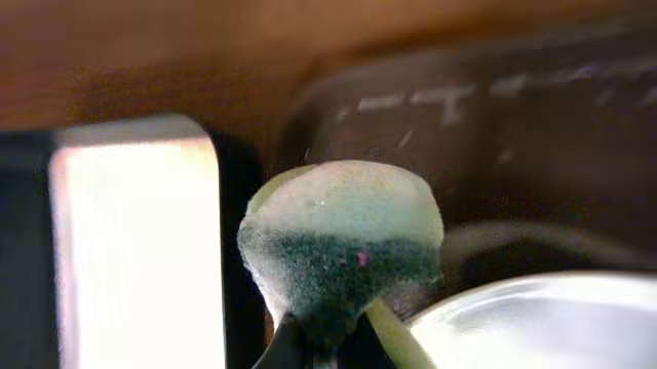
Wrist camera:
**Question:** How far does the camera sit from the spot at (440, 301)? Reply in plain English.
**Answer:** The z-distance from the camera to the spot at (440, 301) is 5.4 inches.

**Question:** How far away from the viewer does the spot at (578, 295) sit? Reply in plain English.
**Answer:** The spot at (578, 295) is at a depth of 4.6 inches.

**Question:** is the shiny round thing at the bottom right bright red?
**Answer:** no, it's whitish silver

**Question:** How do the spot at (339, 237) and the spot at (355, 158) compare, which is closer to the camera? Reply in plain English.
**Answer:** For the spot at (339, 237) versus the spot at (355, 158), closer to the camera is the spot at (339, 237).

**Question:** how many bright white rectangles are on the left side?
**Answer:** there's just one.

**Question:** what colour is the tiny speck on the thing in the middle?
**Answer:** pink

